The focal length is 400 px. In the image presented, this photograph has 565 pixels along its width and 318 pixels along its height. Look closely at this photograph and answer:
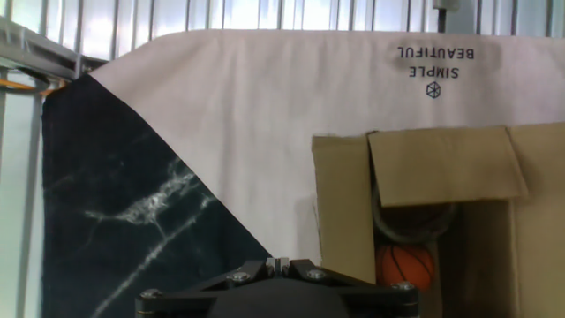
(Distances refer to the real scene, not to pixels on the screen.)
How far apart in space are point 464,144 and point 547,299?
0.400 ft

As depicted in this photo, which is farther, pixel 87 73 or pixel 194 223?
pixel 194 223

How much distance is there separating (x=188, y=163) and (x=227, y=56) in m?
0.125

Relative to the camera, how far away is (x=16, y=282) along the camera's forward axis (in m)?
0.429

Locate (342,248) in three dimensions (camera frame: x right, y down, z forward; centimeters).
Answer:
(3.8, 6.2, 26.5)

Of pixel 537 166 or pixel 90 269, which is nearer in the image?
pixel 537 166

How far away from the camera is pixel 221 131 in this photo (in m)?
0.433

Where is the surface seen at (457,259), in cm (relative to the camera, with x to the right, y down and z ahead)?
(16.8, 10.1, 39.0)

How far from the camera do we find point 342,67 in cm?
43.8

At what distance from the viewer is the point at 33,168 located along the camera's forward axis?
1.422 ft

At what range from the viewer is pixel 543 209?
282mm

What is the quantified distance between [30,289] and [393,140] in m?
0.409

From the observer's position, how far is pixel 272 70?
0.436m

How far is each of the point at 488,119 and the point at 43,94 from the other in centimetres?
48.3

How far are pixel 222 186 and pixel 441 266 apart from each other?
0.249 metres

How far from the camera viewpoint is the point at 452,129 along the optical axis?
0.963 ft

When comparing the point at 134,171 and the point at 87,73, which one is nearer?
the point at 87,73

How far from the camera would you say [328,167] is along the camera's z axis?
0.263 meters

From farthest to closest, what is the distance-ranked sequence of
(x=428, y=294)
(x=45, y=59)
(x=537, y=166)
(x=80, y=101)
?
(x=428, y=294) > (x=80, y=101) > (x=45, y=59) > (x=537, y=166)

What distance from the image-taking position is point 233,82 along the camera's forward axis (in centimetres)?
43.5

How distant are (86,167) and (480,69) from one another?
1.442ft

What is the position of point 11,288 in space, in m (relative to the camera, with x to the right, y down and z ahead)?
(-0.295, 0.143, 0.429)

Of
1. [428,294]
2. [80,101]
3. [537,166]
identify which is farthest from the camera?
[428,294]
